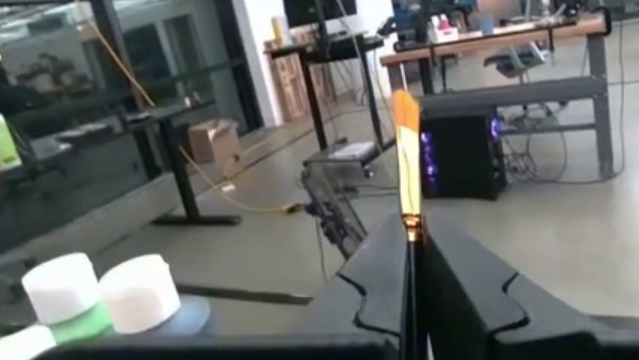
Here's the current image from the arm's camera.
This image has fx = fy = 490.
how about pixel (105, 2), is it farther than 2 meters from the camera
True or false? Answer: true
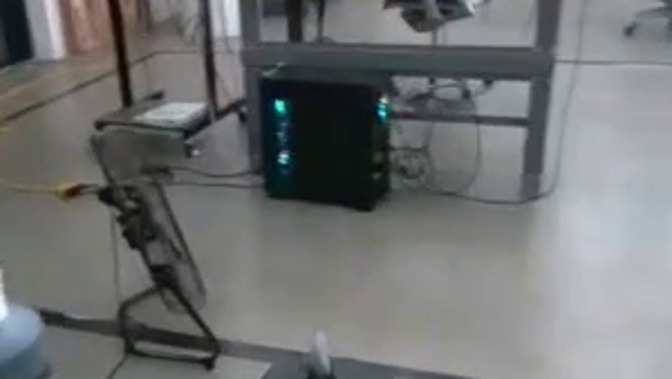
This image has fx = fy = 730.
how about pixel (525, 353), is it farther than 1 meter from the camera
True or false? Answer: true
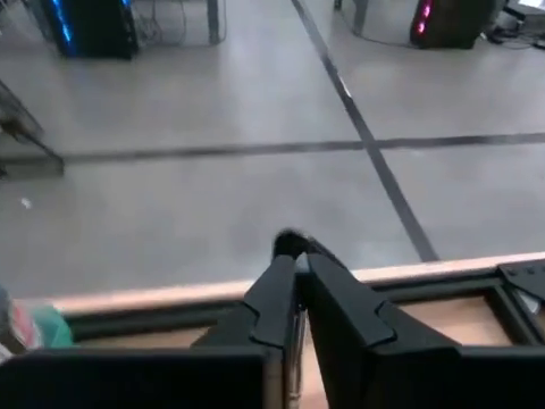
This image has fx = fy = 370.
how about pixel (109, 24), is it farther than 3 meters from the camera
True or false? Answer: false
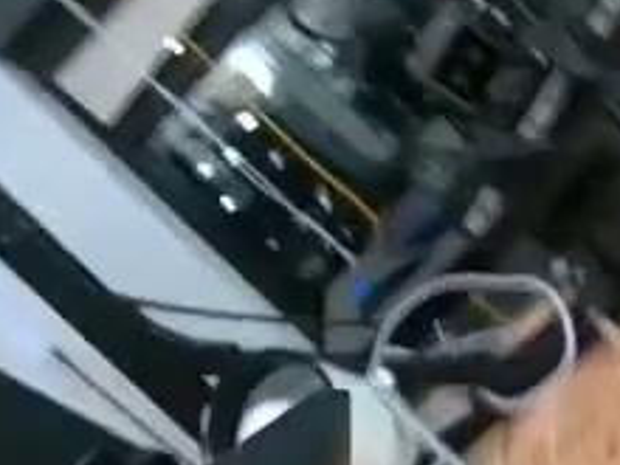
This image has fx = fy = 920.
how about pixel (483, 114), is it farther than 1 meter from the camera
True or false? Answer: false
